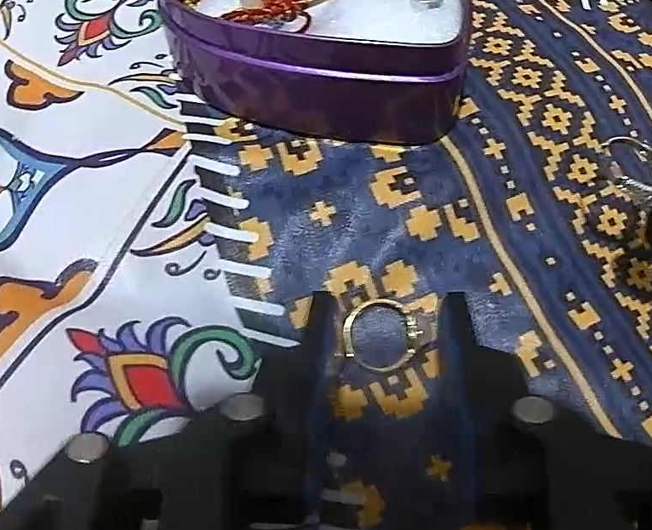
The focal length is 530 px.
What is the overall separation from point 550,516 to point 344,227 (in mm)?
90

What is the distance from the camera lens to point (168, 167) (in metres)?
0.139

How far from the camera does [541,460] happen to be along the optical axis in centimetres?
7.2

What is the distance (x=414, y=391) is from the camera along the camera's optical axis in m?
0.119

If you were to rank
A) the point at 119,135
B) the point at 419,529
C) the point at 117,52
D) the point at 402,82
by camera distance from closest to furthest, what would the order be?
the point at 419,529 < the point at 402,82 < the point at 119,135 < the point at 117,52

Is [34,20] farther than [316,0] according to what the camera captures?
Yes

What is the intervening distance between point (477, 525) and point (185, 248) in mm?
96

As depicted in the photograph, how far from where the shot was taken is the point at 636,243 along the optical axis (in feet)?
0.433

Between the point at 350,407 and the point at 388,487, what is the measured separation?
0.021m

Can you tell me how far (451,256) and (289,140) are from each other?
5.6cm

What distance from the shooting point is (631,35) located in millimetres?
161

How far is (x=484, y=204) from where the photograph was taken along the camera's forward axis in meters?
0.136

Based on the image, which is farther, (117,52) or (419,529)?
(117,52)

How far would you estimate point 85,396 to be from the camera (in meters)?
0.098

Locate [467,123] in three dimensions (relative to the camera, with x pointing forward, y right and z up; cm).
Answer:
(14.6, 4.1, 4.1)

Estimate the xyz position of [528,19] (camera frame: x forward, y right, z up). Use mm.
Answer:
(165, 73, 88)

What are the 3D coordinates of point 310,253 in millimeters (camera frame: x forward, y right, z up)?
(133, -4, 3)

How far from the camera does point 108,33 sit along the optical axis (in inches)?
6.70

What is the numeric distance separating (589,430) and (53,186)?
0.459ft

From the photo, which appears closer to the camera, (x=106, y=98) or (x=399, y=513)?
(x=399, y=513)

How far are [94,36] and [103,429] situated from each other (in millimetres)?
144

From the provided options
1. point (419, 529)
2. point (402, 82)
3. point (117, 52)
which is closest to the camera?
point (419, 529)

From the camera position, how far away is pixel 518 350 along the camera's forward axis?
0.121 metres
